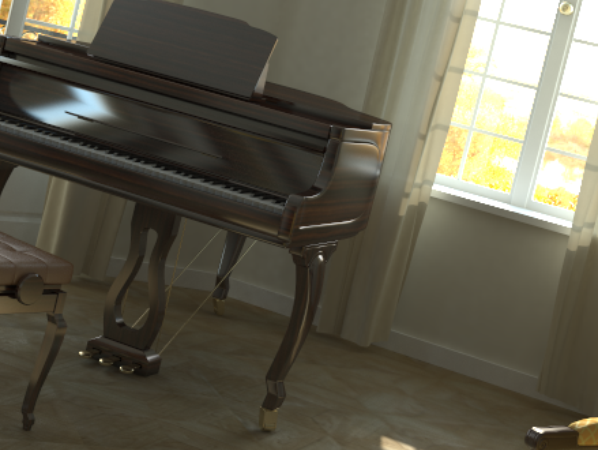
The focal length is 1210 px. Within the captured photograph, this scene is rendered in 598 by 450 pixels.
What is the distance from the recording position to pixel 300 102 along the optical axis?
183 inches

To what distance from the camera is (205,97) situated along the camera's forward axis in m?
4.42

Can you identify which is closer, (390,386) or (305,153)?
(305,153)

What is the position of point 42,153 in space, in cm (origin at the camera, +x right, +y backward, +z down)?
(-93, -444, -26)

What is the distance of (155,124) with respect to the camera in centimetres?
450

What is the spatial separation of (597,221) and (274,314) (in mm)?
1763

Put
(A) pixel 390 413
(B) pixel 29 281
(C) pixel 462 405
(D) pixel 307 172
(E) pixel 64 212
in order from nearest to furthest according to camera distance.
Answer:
(B) pixel 29 281 < (D) pixel 307 172 < (A) pixel 390 413 < (C) pixel 462 405 < (E) pixel 64 212

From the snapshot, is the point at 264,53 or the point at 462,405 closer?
the point at 264,53

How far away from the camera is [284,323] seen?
625 cm

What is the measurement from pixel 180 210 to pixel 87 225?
1966 mm

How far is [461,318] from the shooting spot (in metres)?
6.10

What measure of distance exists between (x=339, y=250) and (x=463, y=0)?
1.39m

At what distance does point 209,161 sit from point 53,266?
2.65 ft

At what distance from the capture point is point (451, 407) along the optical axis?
5.44m

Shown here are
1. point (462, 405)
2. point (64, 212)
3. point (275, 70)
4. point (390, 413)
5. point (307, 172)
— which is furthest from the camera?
point (275, 70)

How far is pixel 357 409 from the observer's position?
199 inches

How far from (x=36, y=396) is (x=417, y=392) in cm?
212

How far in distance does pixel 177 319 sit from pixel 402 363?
1.13m

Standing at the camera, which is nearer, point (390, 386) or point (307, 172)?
point (307, 172)

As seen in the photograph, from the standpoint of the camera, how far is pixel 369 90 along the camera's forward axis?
599 centimetres

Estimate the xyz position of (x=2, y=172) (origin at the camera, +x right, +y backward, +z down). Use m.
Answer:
(-1.19, -4.93, -0.21)

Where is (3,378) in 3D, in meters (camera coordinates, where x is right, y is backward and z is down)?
(-1.04, -4.42, 0.54)

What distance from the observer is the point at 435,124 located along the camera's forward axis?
5915mm
